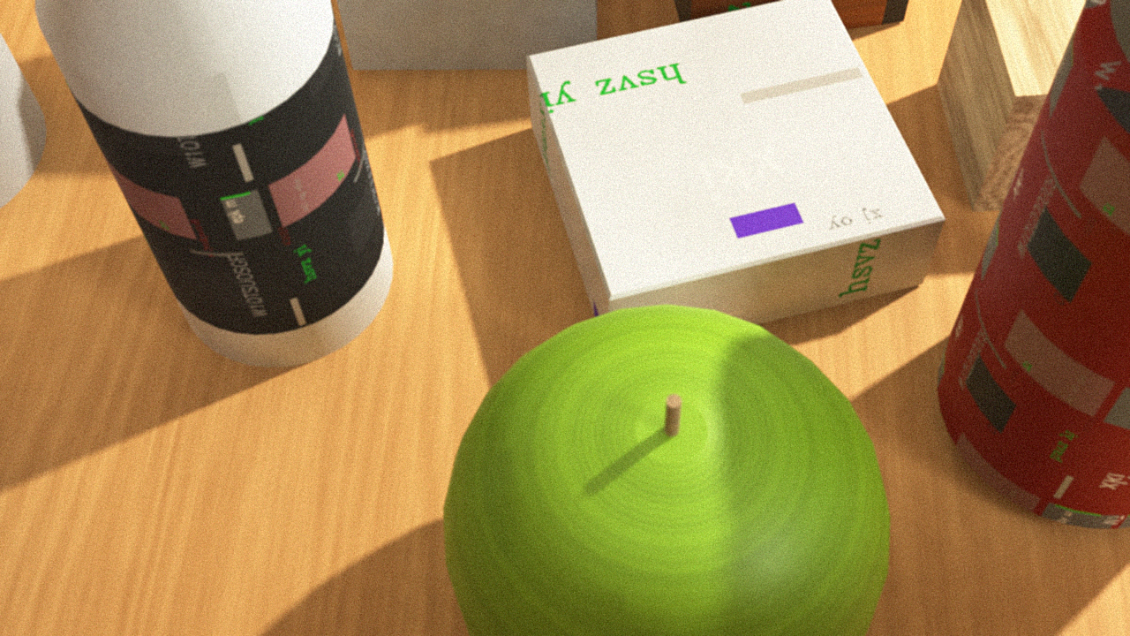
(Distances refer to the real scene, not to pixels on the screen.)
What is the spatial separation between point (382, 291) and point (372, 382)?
0.078 feet

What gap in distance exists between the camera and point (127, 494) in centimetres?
30.6

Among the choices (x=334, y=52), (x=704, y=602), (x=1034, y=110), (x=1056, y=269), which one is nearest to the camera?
(x=704, y=602)

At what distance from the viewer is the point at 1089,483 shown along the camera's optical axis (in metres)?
0.272

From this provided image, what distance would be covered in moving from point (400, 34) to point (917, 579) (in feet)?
0.635

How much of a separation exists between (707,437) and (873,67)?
0.182 meters

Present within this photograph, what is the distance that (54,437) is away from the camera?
0.314 meters

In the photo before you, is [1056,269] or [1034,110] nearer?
[1056,269]

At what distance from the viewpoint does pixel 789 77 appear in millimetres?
330

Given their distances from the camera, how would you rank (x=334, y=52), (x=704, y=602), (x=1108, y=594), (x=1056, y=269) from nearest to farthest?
(x=704, y=602), (x=1056, y=269), (x=334, y=52), (x=1108, y=594)

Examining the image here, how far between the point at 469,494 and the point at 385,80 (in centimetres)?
16.9

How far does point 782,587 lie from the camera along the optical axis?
21.8cm

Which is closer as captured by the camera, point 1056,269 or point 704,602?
point 704,602

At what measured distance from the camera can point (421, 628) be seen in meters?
0.286

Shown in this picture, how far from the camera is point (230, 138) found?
0.253 m

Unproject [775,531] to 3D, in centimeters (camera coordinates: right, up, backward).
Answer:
(3.4, -3.5, -21.8)

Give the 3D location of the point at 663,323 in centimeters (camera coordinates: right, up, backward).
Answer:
(1.8, -0.1, -24.2)

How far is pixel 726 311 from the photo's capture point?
0.315 meters

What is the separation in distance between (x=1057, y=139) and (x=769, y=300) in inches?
3.99

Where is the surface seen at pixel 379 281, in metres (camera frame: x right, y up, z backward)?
(-0.045, 0.009, -0.324)

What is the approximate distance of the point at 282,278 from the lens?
0.293 meters

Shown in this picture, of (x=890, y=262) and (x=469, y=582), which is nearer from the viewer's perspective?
(x=469, y=582)

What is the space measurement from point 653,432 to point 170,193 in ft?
0.367
